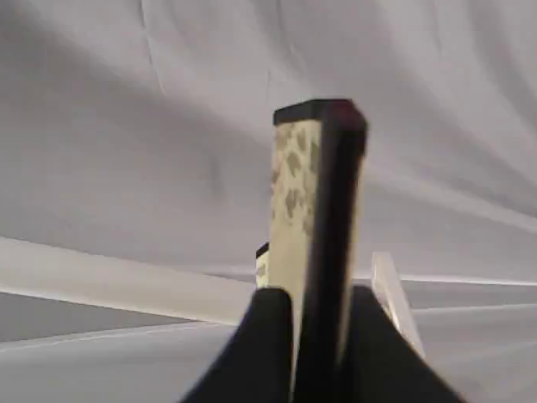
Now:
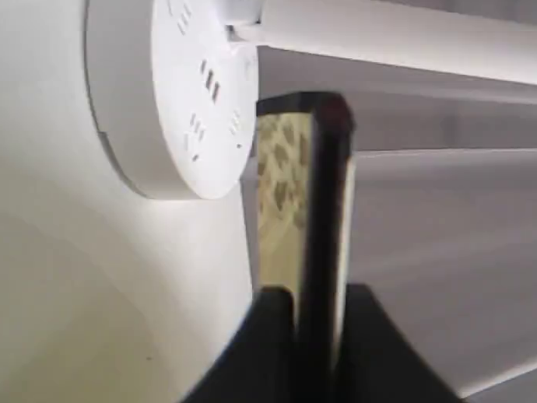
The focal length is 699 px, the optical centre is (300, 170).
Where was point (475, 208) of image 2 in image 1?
hidden
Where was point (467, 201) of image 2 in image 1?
hidden
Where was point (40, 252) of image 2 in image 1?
out of view
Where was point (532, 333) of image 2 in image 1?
out of view
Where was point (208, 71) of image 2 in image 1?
out of view
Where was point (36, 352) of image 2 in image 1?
out of view
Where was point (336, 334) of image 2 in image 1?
on the gripper
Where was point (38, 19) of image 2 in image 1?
out of view
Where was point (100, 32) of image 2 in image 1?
out of view
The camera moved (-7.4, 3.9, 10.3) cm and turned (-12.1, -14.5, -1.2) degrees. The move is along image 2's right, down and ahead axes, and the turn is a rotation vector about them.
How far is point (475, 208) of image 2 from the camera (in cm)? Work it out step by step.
In image 1: hidden, so can't triangulate
Estimated depth ~ 120.5 cm
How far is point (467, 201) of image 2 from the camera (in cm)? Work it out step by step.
In image 1: hidden, so can't triangulate
Estimated depth ~ 120.4 cm
